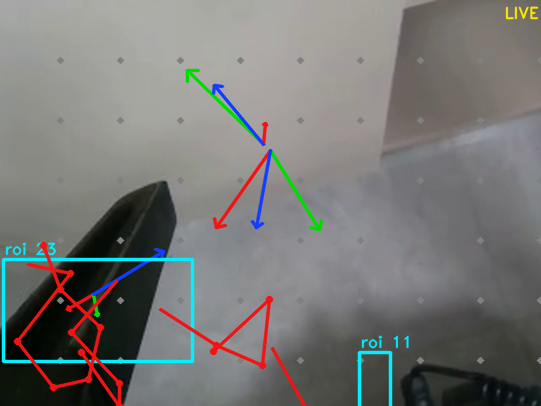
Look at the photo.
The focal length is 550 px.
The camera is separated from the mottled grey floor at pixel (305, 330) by 715 mm.
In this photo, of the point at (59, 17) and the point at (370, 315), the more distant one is the point at (370, 315).
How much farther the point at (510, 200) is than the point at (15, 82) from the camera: 409 mm.
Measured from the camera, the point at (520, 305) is 688 mm away.
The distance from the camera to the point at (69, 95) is 341 mm.
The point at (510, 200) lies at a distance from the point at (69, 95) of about 597 mm.
